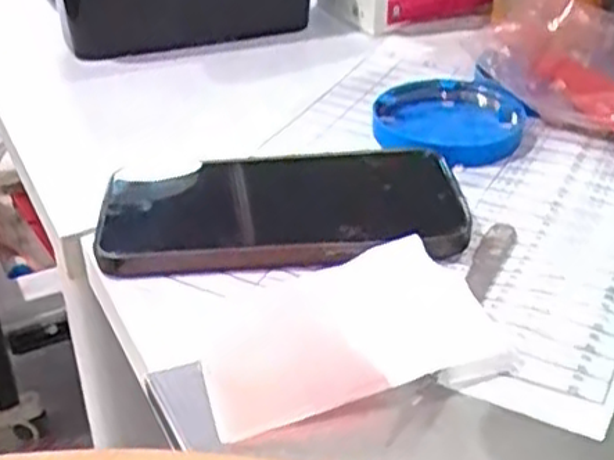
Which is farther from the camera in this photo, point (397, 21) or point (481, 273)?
point (397, 21)

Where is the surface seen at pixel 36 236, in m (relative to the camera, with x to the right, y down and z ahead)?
(-0.214, 0.005, 0.664)

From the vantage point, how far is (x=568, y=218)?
0.39 m

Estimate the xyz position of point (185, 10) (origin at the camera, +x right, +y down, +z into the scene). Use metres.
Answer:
(-0.090, -0.162, 0.623)

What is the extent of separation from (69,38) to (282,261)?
0.31 metres

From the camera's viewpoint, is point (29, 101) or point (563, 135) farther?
point (29, 101)

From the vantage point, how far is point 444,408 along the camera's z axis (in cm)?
28.6

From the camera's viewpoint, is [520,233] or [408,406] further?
[520,233]

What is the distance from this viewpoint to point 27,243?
2.169ft

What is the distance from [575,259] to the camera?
36.1cm

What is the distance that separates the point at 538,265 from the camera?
0.36m

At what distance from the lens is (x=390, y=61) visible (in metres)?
0.55

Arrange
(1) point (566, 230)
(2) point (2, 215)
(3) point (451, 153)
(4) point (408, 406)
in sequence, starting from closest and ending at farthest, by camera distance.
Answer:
(4) point (408, 406)
(1) point (566, 230)
(3) point (451, 153)
(2) point (2, 215)

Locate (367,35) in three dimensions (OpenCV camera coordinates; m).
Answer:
(0.042, -0.134, 0.588)

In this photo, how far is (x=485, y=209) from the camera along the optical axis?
0.40 metres

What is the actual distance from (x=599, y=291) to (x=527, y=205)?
7.5 cm

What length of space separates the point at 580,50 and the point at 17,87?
43.5 cm

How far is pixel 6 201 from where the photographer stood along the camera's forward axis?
0.71 m

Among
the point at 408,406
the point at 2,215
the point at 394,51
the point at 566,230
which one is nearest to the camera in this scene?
the point at 408,406

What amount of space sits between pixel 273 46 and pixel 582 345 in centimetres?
34.4

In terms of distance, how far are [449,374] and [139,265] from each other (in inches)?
5.60

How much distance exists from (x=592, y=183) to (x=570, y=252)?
0.07 metres

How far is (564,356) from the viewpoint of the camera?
1.004 feet
